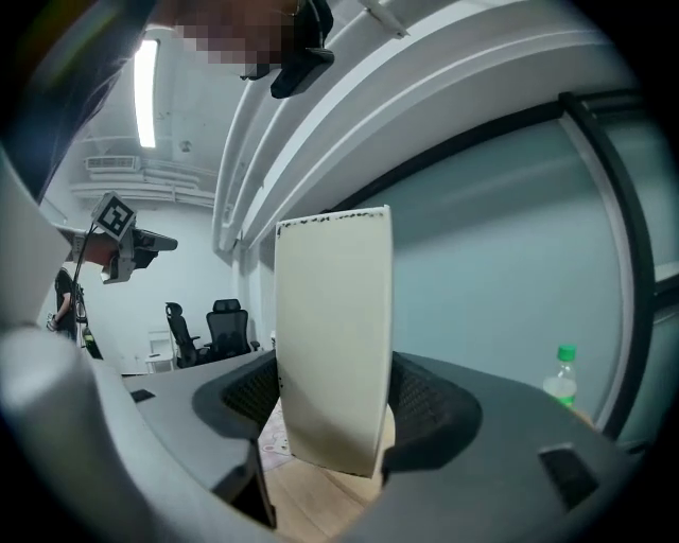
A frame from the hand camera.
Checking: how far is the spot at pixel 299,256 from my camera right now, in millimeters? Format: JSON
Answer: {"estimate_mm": 80}
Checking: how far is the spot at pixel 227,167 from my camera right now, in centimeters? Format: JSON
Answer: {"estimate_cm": 81.9}
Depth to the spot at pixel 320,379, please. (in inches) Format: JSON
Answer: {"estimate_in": 2.9}
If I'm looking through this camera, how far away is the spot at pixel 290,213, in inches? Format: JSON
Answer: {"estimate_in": 47.7}
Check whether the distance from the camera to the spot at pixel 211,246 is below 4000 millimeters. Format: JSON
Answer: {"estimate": true}
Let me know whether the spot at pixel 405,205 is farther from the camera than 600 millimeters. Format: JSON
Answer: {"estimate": true}
